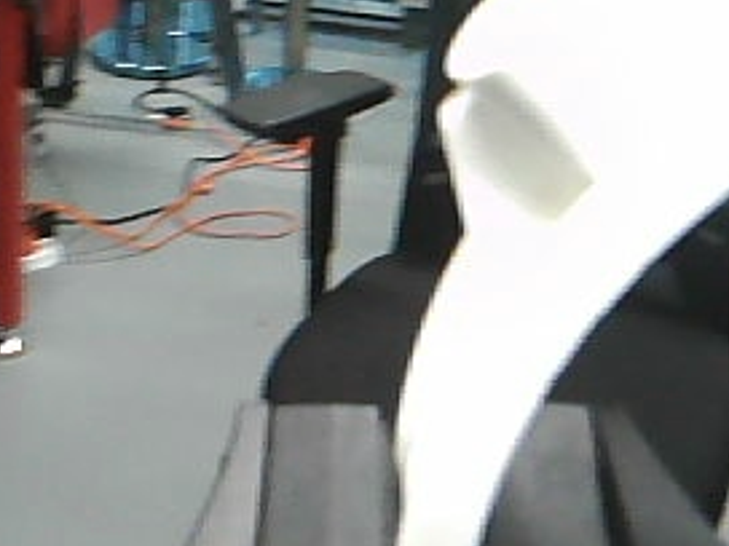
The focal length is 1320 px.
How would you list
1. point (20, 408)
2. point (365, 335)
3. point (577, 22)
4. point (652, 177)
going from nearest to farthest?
point (652, 177) → point (577, 22) → point (365, 335) → point (20, 408)

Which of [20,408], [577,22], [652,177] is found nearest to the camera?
[652,177]

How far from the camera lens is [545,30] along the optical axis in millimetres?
122

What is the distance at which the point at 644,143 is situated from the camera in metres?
0.094

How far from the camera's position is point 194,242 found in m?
2.548

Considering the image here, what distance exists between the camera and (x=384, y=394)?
1.417 m

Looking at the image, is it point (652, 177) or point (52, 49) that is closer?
point (652, 177)

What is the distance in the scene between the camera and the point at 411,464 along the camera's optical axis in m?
0.096

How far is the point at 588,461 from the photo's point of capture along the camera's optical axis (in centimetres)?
10.1

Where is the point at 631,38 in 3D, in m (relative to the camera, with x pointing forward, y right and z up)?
(0.110, 0.023, 0.020)

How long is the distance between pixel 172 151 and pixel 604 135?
288.3 cm

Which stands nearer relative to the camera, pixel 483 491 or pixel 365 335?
pixel 483 491

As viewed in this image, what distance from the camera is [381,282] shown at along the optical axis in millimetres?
1662

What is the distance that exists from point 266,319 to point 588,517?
221.9 cm

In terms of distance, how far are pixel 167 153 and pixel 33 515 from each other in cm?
124.8

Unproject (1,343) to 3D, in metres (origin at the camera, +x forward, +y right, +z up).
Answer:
(2.148, -0.571, -0.109)

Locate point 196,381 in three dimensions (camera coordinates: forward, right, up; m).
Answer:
(2.123, -0.262, -0.168)

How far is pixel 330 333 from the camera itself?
1.551 meters

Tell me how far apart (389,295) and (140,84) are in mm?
1829

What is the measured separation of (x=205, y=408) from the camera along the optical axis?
6.753 ft

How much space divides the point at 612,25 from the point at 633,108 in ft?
0.055

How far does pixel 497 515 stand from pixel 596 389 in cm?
139.4

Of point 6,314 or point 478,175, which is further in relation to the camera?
point 6,314
